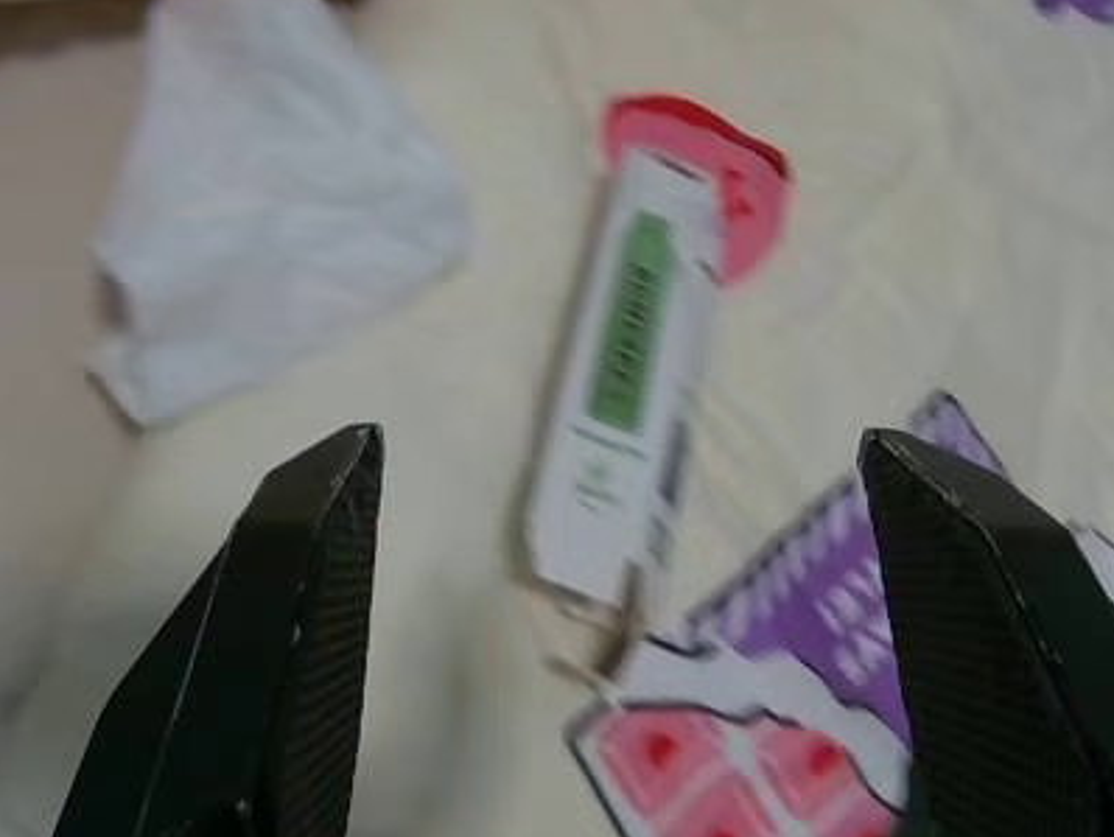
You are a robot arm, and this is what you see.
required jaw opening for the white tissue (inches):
4
